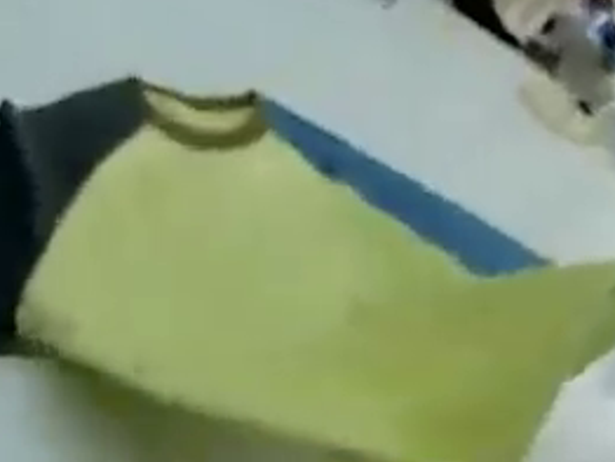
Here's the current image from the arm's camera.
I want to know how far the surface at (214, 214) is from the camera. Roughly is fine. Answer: Depth: 0.35 m.
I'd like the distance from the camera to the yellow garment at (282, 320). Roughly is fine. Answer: Somewhere near 0.32 m.
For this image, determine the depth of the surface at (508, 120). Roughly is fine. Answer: 0.93 m from the camera.
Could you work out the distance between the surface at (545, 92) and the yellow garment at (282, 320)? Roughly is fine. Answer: I get 1.38 m.
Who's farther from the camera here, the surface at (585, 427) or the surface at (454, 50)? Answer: The surface at (454, 50), it's more distant.
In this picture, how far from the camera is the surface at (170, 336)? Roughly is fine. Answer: 0.27 m or so.
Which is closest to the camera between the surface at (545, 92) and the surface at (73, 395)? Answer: Going with the surface at (73, 395).
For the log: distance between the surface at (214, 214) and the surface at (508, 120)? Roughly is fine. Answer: About 0.77 m, straight-line.
